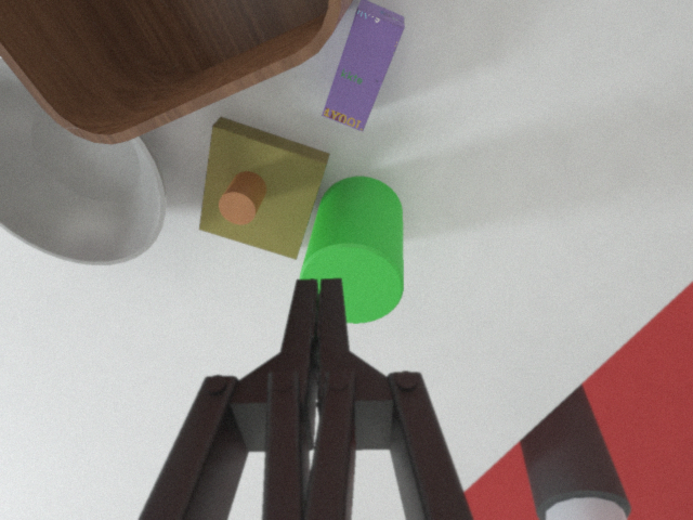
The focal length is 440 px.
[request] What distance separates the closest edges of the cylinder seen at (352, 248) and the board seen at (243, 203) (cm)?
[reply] 0.3
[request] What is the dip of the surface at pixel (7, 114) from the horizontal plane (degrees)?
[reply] 42
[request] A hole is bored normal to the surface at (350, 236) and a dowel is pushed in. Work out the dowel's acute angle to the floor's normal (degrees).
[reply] 90
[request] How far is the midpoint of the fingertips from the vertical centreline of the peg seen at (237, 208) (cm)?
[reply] 7.1
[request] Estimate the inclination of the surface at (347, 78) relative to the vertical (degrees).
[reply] 90
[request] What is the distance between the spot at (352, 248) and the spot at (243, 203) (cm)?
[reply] 7.1
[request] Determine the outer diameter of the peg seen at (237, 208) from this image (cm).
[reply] 2.1
